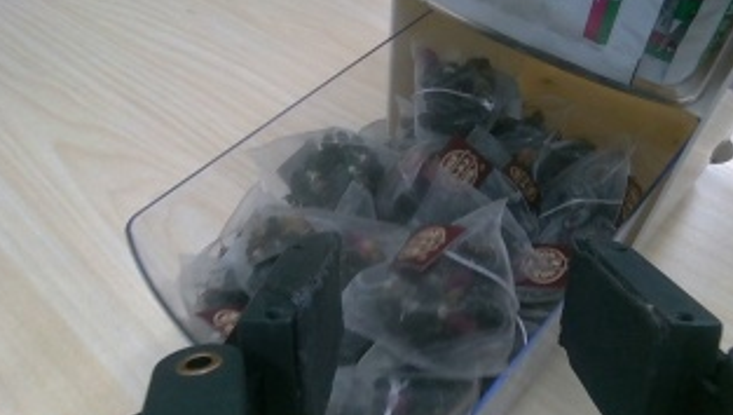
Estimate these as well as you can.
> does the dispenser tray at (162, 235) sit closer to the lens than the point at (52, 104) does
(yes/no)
yes
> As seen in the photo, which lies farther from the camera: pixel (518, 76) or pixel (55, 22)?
pixel (55, 22)
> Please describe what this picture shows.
A clear-sided container filled with translucent tea bags bearing dark red tags rests on a light wood-grain surface, with two dark gripper fingers in the foreground.
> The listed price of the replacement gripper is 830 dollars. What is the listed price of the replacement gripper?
830 dollars
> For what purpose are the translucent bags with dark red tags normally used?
Brewing tea
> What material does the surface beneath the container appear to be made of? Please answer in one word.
Wood
